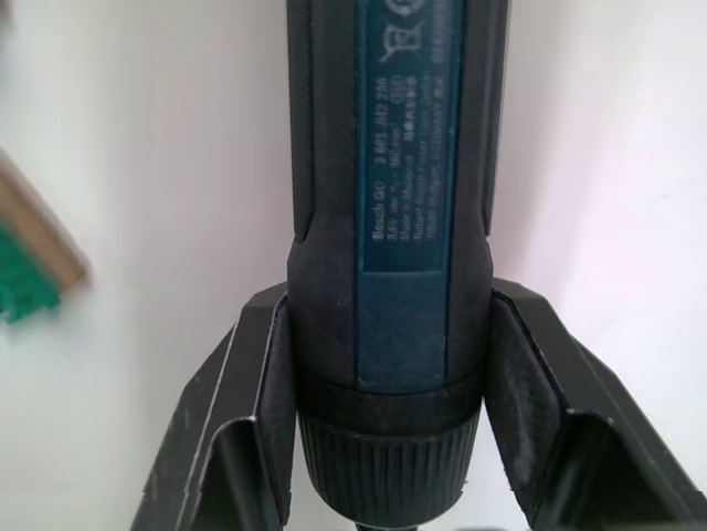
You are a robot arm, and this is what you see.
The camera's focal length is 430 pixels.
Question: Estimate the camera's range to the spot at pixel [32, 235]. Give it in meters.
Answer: 0.107 m

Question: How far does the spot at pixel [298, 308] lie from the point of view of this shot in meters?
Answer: 0.076 m

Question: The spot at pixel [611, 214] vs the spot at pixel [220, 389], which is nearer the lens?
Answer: the spot at pixel [220, 389]

